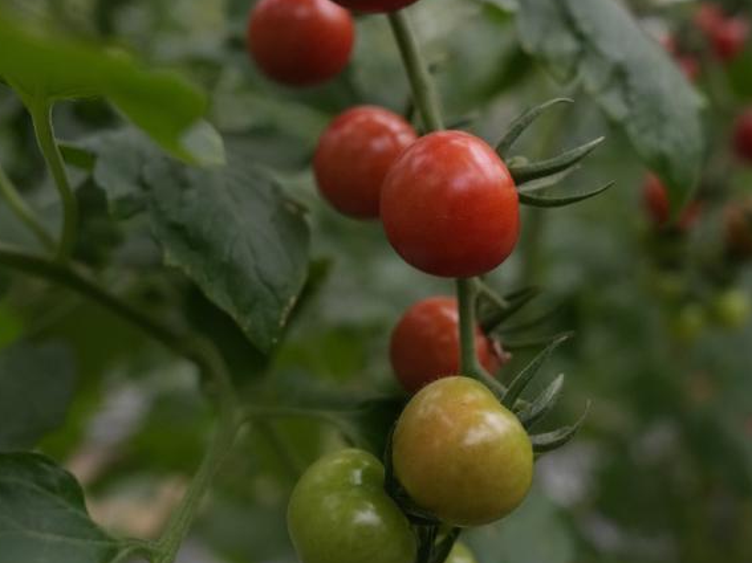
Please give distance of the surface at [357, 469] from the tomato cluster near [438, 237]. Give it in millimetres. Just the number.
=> 46
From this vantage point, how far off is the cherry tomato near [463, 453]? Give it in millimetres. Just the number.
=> 268
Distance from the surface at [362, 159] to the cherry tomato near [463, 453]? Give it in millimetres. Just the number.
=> 87
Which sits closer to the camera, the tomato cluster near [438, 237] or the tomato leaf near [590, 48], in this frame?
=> tomato cluster
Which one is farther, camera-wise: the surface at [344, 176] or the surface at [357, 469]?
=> surface at [344, 176]
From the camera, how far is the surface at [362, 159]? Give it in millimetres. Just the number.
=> 333
